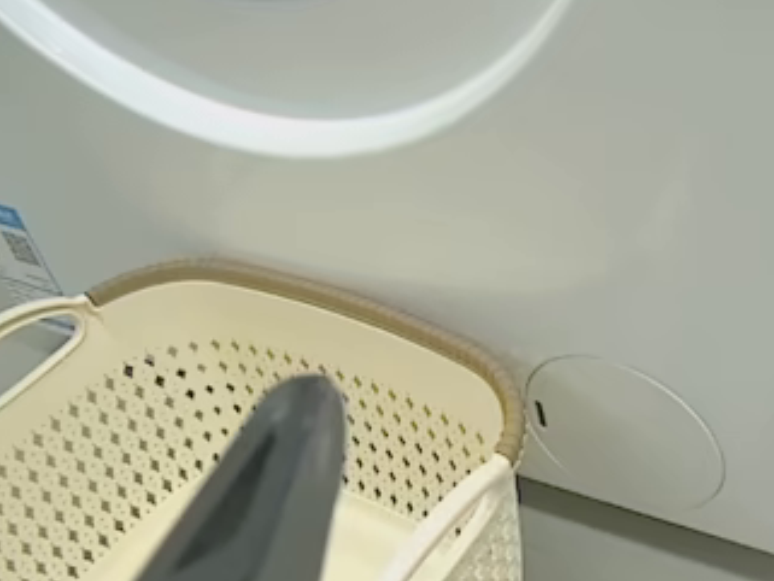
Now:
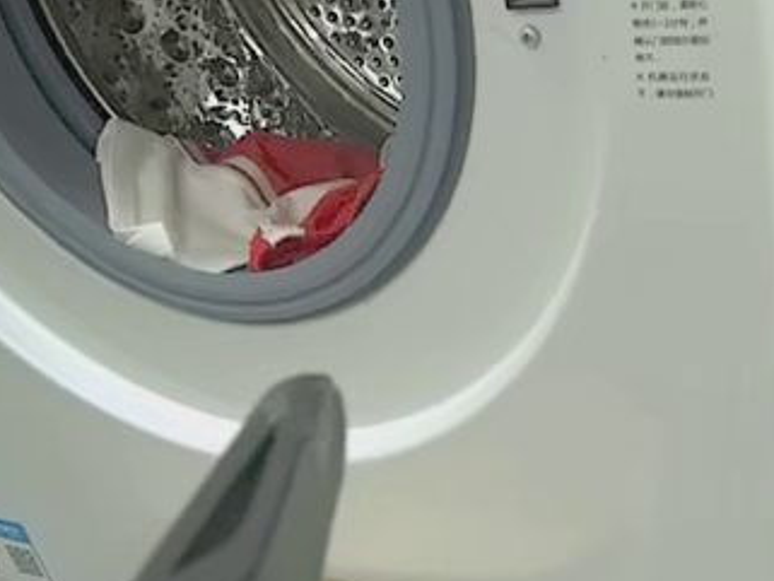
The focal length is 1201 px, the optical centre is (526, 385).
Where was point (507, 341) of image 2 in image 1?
[522, 21]
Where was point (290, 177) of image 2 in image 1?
out of view
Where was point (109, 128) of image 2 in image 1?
out of view
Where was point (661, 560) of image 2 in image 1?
[676, 284]
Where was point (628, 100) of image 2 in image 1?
out of view
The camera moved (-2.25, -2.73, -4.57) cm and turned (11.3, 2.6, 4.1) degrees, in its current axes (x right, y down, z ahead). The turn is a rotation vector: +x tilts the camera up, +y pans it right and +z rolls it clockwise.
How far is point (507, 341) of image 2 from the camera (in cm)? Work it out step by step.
Same point in image 1: (522, 21)
Lens distortion: small
With the camera's turn undone = (522, 21) rotated by (-11.3, -2.6, -4.1) degrees = (452, 271)
Disparity in y = 271 - 341 = -70 px
Pixels from centre = 271 - 385 = -114 px
Depth = (focal length * move down - pixels from centre * move ahead) / disparity = (1201 * (-2.73) - (-114) * (-4.57)) / (-70) = (-3278.73 - 520.98) / (-70) = -3799.71 / (-70) = 54.3 cm
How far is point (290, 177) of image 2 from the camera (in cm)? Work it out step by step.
Same point in image 1: out of view, so can't triangulate
Depth by eye ≈ 70.1 cm
